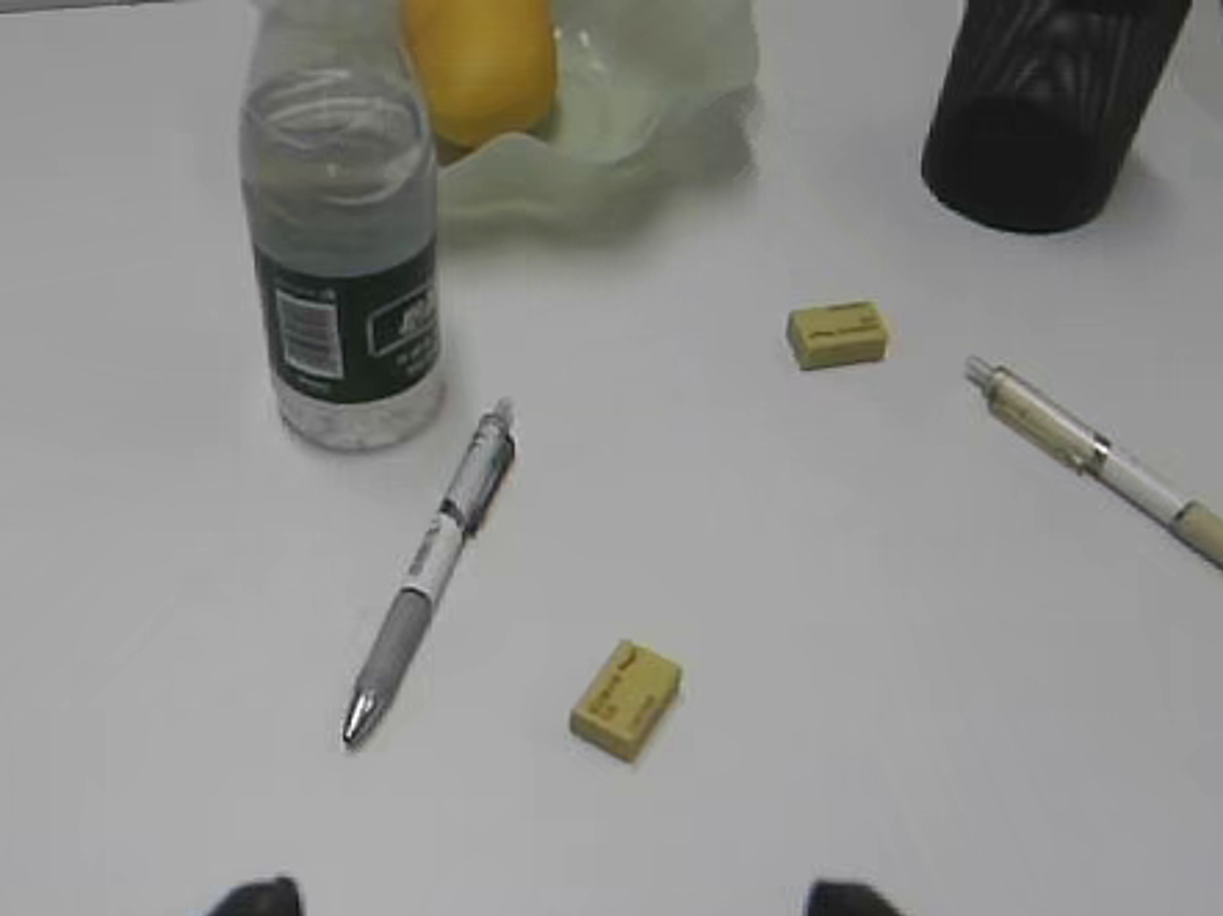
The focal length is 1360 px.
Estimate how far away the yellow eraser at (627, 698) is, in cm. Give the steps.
Physical span ≈ 3.4 cm
Edge pixels: (597, 745), (656, 654)
Apparent span = √((656 - 597)² + (745 - 654)²) = 108 px
Distance = focal length × physical span / apparent span = 1360 × 3.4 / 108 = 42.8 cm
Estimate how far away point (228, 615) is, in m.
0.43
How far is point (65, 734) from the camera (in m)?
0.40
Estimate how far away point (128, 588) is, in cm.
43.6
